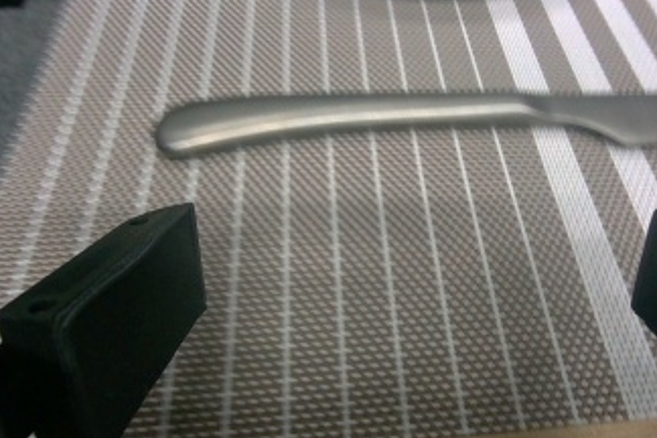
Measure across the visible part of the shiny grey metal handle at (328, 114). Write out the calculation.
Actual size: about 11.5 cm
Edge pixels: (156, 133), (519, 95)
Size in the image = sqrt((519 - 156)^2 + (133 - 95)^2) = 365 px
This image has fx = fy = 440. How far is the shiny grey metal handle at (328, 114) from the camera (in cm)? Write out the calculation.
Distance from the camera = focal length * actual size / size in the image = 440 * 11.5 / 365 = 13.9 cm
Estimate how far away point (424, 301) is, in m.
0.109
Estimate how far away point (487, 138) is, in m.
0.136
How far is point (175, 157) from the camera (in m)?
0.126
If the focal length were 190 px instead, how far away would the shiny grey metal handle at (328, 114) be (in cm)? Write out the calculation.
Distance from the camera = focal length * actual size / size in the image = 190 * 11.5 / 365 = 6.0 cm
